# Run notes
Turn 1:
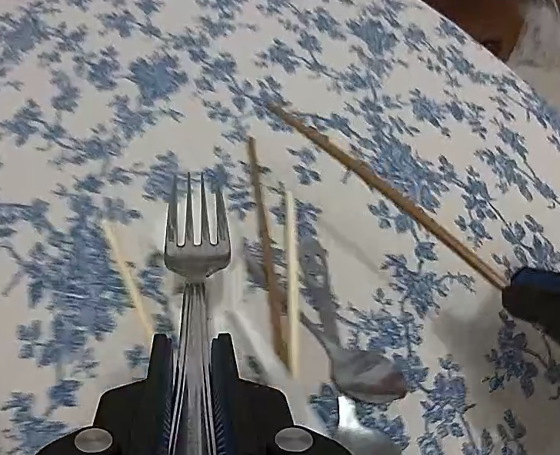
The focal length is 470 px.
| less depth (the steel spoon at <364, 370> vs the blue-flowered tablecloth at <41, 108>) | steel spoon |
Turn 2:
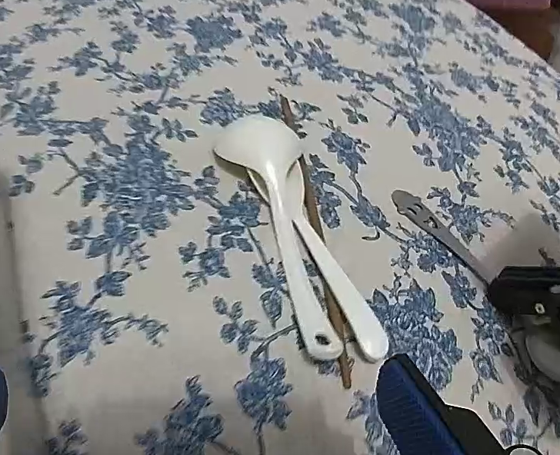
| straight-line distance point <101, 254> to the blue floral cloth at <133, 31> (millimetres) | 245 |
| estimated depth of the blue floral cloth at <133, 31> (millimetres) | 383 |
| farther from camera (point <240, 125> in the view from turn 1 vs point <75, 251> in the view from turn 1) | point <240, 125> in the view from turn 1 |
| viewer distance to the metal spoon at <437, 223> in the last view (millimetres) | 278 |
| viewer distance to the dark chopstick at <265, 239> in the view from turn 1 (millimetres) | 287 |
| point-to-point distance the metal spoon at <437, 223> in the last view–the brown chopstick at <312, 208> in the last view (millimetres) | 79 |
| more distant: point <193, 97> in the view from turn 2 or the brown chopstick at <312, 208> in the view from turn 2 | point <193, 97> in the view from turn 2 |
